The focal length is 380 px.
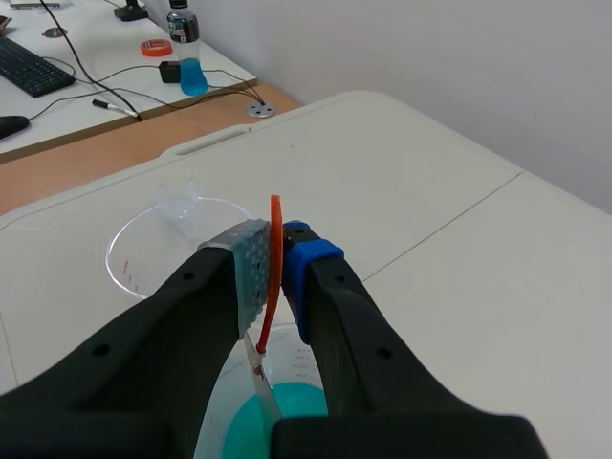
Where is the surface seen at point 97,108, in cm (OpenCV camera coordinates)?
(-53.0, -29.4, 91.6)

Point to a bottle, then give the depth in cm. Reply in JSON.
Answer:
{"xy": [185, 53], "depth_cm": 92.4}

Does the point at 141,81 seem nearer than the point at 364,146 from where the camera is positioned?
No

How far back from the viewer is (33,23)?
1.294 metres

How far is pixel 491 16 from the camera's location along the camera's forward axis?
533 millimetres

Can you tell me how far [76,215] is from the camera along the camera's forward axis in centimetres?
37.0

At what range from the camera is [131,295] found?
0.310 metres

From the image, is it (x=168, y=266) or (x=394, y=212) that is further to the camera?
(x=394, y=212)

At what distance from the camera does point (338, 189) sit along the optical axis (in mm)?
415

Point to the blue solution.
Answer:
(286, 411)

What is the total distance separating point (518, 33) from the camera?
516 millimetres

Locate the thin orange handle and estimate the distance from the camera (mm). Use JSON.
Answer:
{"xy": [274, 259], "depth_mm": 123}

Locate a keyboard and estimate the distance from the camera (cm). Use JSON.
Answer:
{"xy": [33, 66], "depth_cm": 103.3}

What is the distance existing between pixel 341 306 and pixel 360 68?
781 millimetres

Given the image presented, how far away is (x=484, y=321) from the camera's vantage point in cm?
30.6

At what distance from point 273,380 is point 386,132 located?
1.209 feet

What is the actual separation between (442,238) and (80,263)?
33.8cm

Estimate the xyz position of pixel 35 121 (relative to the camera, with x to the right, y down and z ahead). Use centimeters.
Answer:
(-64.6, -24.7, 86.5)

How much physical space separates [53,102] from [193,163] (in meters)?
0.729

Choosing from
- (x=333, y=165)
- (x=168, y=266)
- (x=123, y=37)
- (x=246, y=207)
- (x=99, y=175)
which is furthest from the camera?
(x=123, y=37)

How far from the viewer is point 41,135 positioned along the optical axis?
32.62 inches
